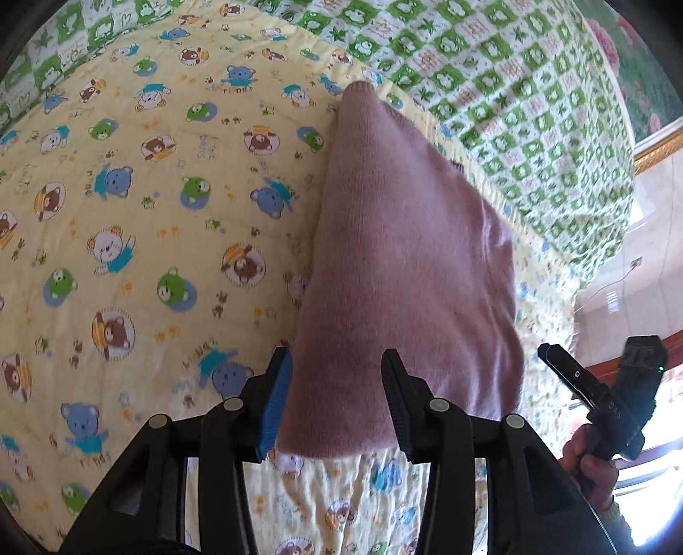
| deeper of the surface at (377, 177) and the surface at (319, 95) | surface at (319, 95) |
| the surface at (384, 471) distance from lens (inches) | 7 |
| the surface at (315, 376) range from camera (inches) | 5 |
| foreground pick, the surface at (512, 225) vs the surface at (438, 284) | surface at (438, 284) |
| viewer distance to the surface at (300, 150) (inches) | 8 |
